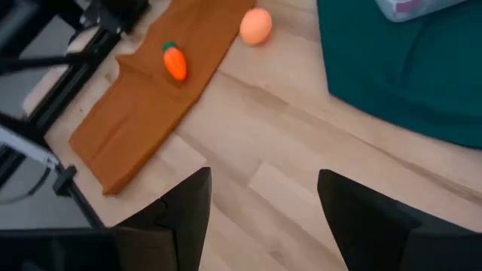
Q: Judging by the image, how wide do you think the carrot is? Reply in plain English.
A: I'd put it at 3.9 centimeters.
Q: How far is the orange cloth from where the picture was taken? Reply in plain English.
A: Close to 47.7 centimeters.
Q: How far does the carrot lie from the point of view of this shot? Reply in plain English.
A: I'd say 44.9 centimeters.
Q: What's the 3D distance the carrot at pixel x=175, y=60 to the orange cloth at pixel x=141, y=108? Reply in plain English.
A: Close to 11.6 centimeters.
